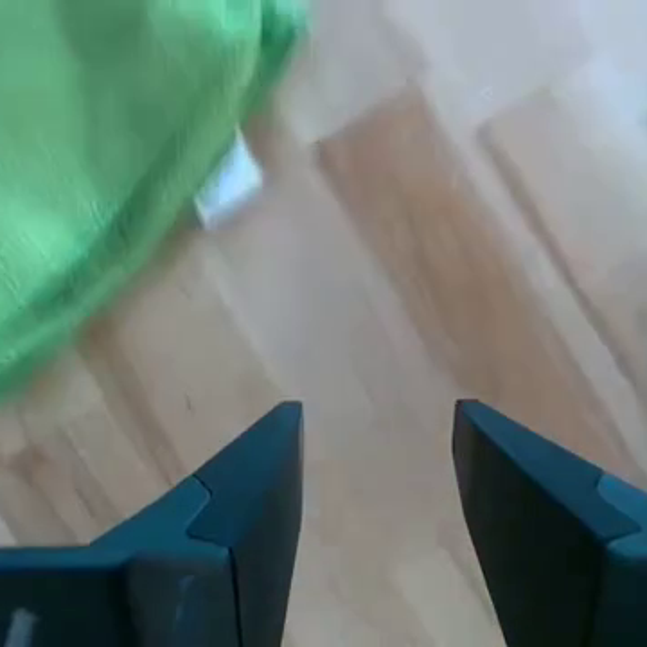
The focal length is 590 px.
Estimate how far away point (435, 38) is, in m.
0.18
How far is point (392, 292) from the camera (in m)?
0.17
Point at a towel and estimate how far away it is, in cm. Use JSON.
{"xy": [15, 180], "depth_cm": 17.4}
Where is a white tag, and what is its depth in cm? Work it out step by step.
Pixel: (225, 186)
Edges: (205, 227), (253, 155)
Size in pixels = sqrt((253 - 205)**2 + (227 - 155)**2) = 87 px
Real size ~ 2.6 cm
Distance from the camera = focal length * real size / size in pixels = 590 * 2.6 / 87 = 17.6 cm
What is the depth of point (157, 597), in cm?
3.9
